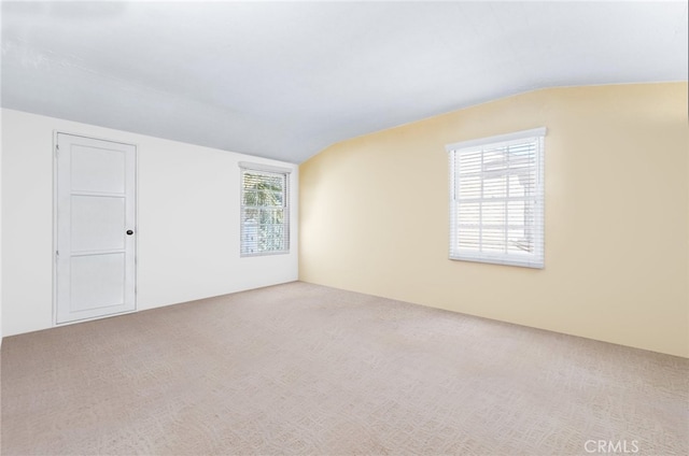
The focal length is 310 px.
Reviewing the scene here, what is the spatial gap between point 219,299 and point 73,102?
286 centimetres

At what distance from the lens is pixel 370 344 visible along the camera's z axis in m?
2.96

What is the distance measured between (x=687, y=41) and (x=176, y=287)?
511 centimetres

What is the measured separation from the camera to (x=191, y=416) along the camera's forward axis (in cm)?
185

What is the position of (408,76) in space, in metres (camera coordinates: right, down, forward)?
(0.60, -1.42, 2.96)

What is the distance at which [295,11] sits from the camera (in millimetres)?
2021

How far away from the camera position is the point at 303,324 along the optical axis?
3.54 meters

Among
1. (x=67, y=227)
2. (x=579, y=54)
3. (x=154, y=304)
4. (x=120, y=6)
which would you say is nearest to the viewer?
(x=120, y=6)

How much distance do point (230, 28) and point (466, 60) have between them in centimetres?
191

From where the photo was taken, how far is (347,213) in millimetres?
5199

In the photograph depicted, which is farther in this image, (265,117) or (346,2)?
(265,117)

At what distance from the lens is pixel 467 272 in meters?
3.89

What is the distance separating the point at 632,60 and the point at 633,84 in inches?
28.6

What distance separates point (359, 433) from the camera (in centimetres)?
171

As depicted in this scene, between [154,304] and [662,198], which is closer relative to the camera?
[662,198]

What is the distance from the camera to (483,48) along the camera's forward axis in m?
2.50

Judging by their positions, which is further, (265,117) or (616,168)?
(265,117)

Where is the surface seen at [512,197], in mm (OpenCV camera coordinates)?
(1896, -345, 3541)

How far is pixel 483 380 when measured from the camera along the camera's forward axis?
2.29 metres

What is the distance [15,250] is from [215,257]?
6.95 feet

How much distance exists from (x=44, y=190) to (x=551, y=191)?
531 centimetres

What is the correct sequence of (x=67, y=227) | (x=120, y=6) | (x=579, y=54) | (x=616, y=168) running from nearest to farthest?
1. (x=120, y=6)
2. (x=579, y=54)
3. (x=616, y=168)
4. (x=67, y=227)

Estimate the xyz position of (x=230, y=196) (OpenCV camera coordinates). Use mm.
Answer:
(-1777, -497, 4922)
